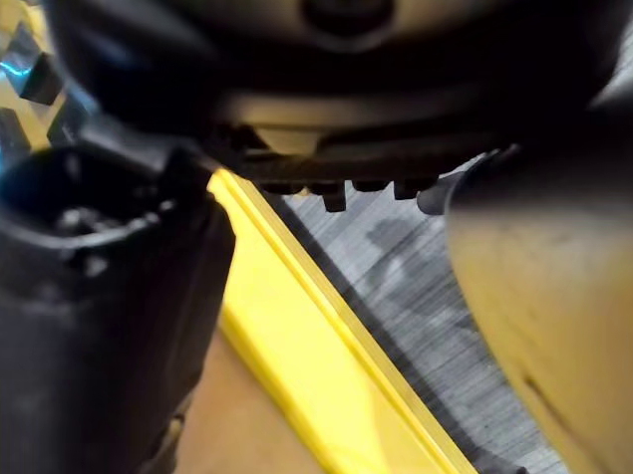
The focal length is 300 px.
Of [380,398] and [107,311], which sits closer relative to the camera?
[107,311]

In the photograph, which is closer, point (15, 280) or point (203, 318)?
point (15, 280)

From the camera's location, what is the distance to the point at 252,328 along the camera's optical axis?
0.51 meters

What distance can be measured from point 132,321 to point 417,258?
62.6 cm

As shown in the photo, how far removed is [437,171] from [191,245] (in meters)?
0.06

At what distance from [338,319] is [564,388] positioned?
0.43m

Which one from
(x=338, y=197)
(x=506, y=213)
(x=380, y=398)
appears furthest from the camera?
(x=380, y=398)

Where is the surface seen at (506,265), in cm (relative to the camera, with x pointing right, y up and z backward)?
(4.1, -0.6, -6.4)

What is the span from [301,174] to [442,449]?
1.875 ft

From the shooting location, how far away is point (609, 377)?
59mm

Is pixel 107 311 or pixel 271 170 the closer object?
pixel 107 311

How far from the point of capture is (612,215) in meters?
0.04

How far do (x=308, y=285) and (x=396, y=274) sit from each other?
9.14 inches

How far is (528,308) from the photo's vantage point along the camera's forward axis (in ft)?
0.20

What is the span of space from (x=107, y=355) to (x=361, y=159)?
55mm

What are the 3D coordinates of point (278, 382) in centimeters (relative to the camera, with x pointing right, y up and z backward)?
(-6.1, -23.8, -48.9)

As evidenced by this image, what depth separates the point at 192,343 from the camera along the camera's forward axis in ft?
0.20

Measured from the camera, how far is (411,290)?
2.060 feet

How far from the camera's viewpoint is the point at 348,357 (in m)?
0.48

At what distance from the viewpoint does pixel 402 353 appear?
2.077ft

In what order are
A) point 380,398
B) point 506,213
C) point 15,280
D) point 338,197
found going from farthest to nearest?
point 380,398, point 338,197, point 506,213, point 15,280

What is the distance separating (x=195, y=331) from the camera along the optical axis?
0.199ft

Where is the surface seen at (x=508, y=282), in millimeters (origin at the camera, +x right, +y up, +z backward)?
(42, -10, -65)
